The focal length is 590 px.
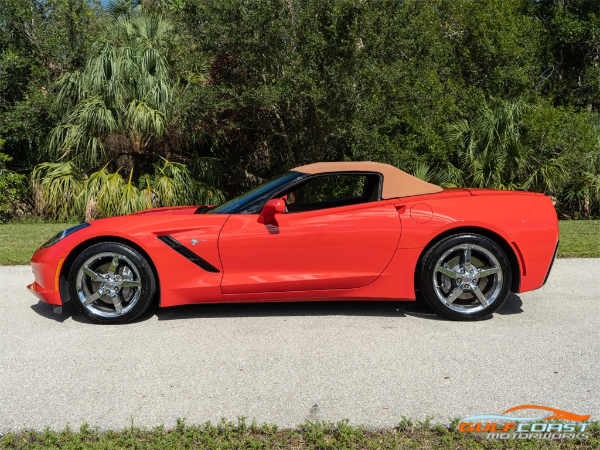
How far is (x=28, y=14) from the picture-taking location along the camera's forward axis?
15.4 metres

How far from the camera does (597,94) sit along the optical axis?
18.2 meters

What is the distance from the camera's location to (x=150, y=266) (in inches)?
199

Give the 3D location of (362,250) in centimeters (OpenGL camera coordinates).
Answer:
(54, -22, -501)

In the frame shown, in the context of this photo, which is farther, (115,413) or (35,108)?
(35,108)

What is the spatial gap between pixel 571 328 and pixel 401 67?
7.47m

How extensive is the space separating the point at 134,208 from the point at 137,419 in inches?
378

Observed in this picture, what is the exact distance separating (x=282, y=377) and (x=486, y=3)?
1489 cm

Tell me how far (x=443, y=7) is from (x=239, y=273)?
44.4ft

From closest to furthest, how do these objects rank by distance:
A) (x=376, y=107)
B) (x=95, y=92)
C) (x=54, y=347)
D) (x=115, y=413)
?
1. (x=115, y=413)
2. (x=54, y=347)
3. (x=376, y=107)
4. (x=95, y=92)

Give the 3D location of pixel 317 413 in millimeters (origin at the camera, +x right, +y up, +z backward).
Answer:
(102, -1081, -3352)

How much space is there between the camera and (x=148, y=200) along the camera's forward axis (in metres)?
12.6

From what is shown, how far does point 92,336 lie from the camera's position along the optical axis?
478 centimetres

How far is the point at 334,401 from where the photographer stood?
351 cm

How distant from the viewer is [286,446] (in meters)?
2.99

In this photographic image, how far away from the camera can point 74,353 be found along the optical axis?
4.39 metres

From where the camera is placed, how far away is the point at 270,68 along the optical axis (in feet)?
37.7

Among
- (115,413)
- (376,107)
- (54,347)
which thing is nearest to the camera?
(115,413)

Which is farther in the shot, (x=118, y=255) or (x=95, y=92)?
(x=95, y=92)

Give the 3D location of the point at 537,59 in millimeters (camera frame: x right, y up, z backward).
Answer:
(6728, 4699, -16625)

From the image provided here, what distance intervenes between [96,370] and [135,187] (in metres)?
9.71

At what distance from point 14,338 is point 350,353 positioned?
2.72m

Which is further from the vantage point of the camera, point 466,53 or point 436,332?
point 466,53
